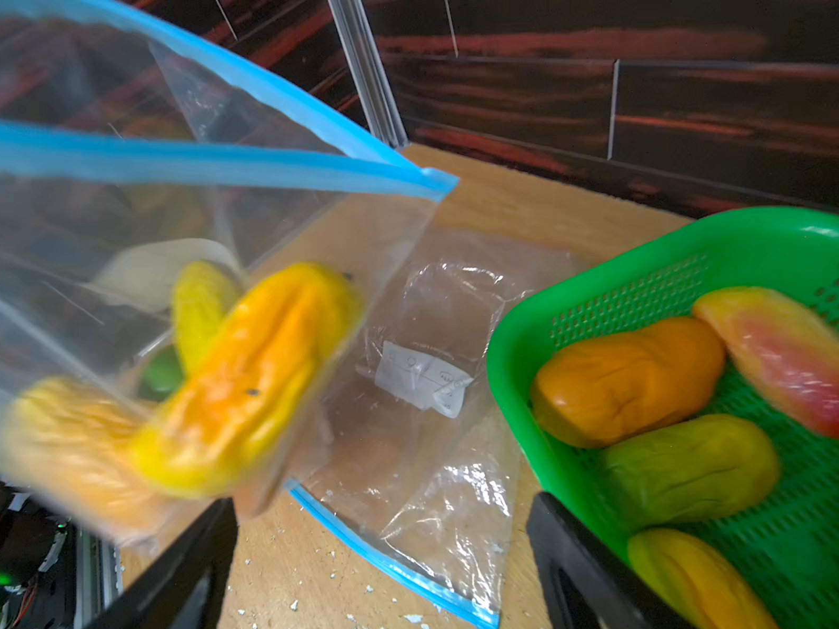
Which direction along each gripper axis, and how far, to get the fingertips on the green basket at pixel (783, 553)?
The hand-frame displacement from the fingertips to the green basket is 255 mm to the right, 136 mm down and 74 mm forward.
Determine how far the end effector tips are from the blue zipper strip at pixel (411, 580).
The Euclidean distance from the gripper fingertips to the blue zipper strip at pixel (411, 580) is 246 mm.
